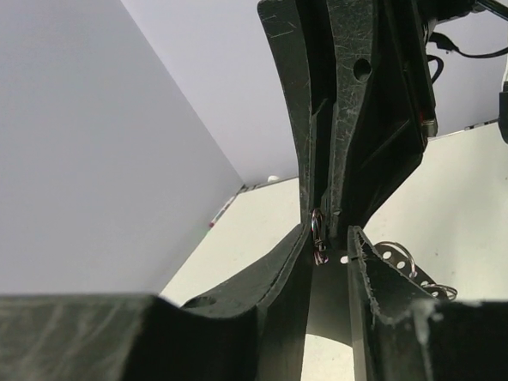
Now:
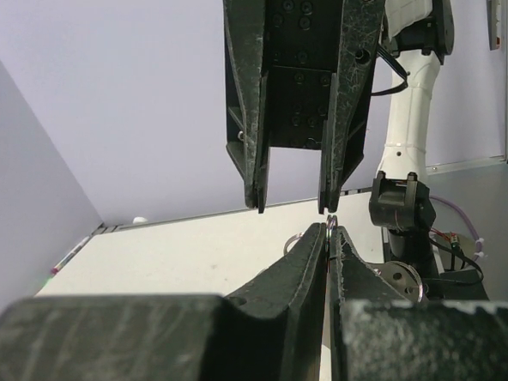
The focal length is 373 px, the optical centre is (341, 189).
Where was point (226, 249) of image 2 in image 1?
hidden
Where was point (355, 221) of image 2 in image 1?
[483, 154]
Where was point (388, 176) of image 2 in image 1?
out of view
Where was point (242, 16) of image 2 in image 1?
moved
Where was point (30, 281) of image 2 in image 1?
[194, 233]
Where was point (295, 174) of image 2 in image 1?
hidden
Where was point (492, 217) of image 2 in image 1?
out of view
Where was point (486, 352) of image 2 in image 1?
on the gripper
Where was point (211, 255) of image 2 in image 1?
hidden
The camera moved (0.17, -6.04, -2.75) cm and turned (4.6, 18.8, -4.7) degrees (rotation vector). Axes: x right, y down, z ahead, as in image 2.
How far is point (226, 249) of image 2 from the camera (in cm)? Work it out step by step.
Match in image 1: hidden, so can't triangulate
Depth ≈ 74.1 cm
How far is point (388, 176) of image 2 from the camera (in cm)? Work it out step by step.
Match in image 1: out of view, so can't triangulate
Depth ≈ 52.6 cm
